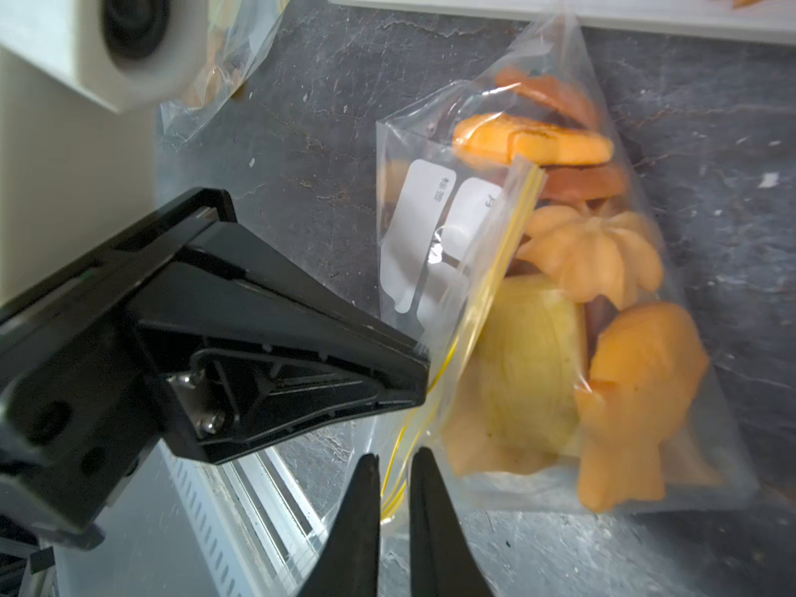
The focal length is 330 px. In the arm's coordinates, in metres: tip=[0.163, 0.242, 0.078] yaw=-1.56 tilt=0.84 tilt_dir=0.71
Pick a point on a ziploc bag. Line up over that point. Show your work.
Ziploc bag: at (573, 415)
Where the gripper would land: (404, 473)
Error right in the picture ~ 0.041 m
Error up in the picture ~ 0.016 m
Picture right, in the arm's axes = (cos(yaw), sin(yaw)) = (cos(-1.56), sin(-1.56)) = (0.011, -1.000)
Picture up, in the arm's axes = (-sin(yaw), cos(yaw)) = (1.000, 0.011)
Move = error right * picture right + error up * picture up = 0.041 * (0.011, -1.000) + 0.016 * (1.000, 0.011) = (0.016, -0.041) m
Goal = tip + move = (0.163, 0.242) + (0.016, -0.041) = (0.179, 0.201) m
Distance to move = sqrt(0.016**2 + (-0.041)**2) = 0.044 m
Lined up already (within 0.02 m)? 0.044 >= 0.02, so no
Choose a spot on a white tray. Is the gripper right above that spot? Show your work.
White tray: at (742, 23)
Where the gripper would land: (404, 473)
Error right in the picture ~ 0.094 m
Error up in the picture ~ 0.135 m
Picture right, in the arm's axes = (cos(yaw), sin(yaw)) = (cos(-1.56), sin(-1.56)) = (0.011, -1.000)
Picture up, in the arm's axes = (-sin(yaw), cos(yaw)) = (1.000, 0.011)
Move = error right * picture right + error up * picture up = 0.094 * (0.011, -1.000) + 0.135 * (1.000, 0.011) = (0.136, -0.093) m
Goal = tip + move = (0.163, 0.242) + (0.136, -0.093) = (0.299, 0.149) m
Distance to move = sqrt(0.136**2 + (-0.093)**2) = 0.165 m
Lined up (within 0.02 m)? 0.165 >= 0.02, so no
